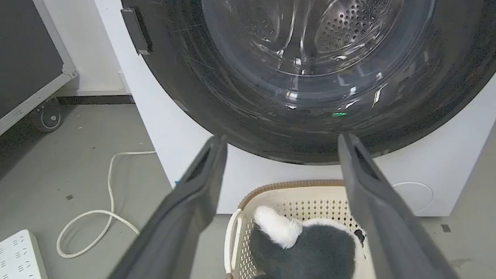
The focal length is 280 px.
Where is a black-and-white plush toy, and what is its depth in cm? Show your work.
Position in the image: (306, 252)
Edges: (250, 248), (361, 271)
Size in pixels = sqrt((361 - 250)**2 + (271 - 248)**2) = 113 px
True size ~ 20.4 cm
Depth = focal length * true size / size in pixels = 280 * 20.4 / 113 = 50.5 cm
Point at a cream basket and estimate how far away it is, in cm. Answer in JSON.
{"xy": [304, 200], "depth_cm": 56.6}
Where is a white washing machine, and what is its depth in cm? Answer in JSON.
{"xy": [314, 31], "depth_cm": 42.5}
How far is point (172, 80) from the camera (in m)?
0.409
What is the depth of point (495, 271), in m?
0.542
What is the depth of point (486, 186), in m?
0.708
